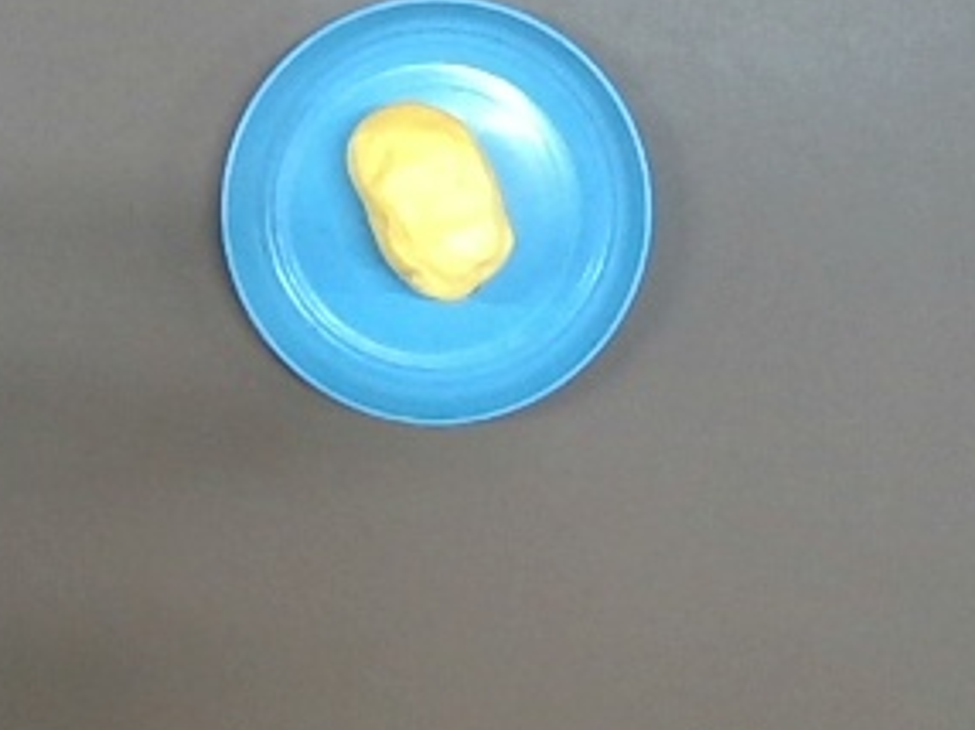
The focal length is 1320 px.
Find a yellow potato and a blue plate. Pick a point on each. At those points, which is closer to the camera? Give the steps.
Yellow potato: pixel (427, 182), depth ≈ 57.0 cm
Blue plate: pixel (380, 349), depth ≈ 62.8 cm
Compare the depths: 57.0 < 62.8
Answer: yellow potato
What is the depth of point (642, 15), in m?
0.608
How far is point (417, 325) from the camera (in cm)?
62.7
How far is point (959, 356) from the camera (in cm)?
62.3
